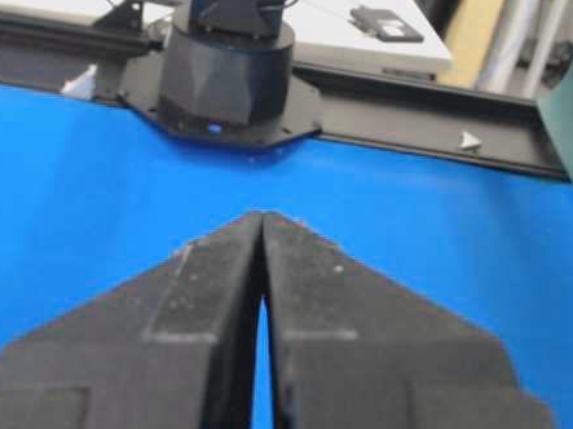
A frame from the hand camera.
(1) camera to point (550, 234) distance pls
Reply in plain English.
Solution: I'd estimate 76.1 centimeters.
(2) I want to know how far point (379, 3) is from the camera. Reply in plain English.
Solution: Depth: 135.8 centimeters.
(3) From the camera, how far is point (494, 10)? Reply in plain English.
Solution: Point (494, 10) sits about 249.1 centimeters away.
